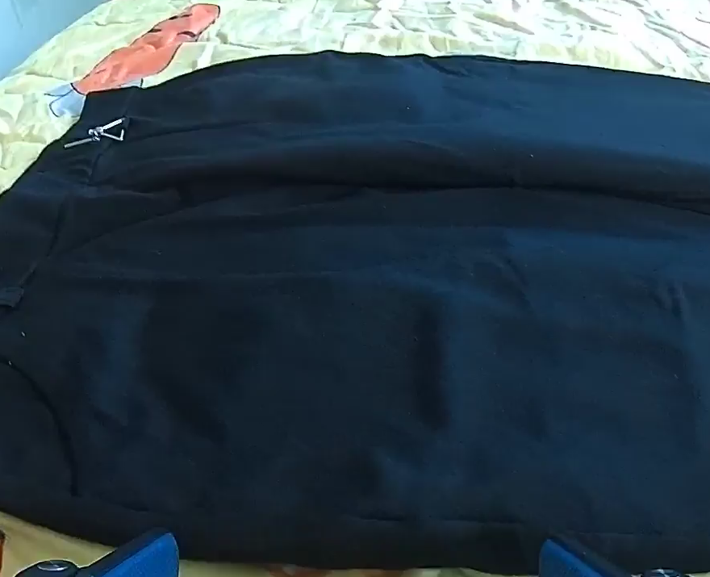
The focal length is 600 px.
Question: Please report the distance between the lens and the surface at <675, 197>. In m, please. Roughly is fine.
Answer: About 0.26 metres from the camera.

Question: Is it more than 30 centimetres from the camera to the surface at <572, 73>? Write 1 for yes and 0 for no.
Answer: 1

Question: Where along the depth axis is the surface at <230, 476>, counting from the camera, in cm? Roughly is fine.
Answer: Roughly 18 centimetres from the viewpoint.

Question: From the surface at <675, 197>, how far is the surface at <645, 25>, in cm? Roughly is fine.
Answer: 33 centimetres

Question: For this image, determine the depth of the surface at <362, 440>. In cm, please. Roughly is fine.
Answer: 18 centimetres or so.

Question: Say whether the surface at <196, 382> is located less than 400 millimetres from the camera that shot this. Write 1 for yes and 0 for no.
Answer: 1

